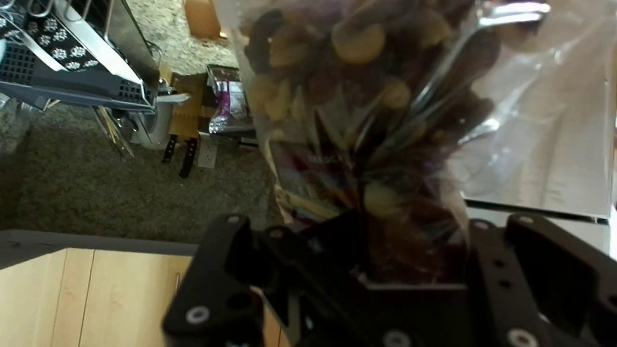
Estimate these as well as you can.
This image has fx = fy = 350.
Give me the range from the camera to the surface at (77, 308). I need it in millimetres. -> approximately 1077 millimetres
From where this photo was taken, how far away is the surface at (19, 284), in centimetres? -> approximately 92.7 centimetres
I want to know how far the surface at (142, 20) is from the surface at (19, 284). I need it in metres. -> approximately 0.812 metres
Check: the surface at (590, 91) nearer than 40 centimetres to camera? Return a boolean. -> false
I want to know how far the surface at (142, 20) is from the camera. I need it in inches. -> approximately 42.3 inches
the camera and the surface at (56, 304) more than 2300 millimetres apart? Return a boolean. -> false
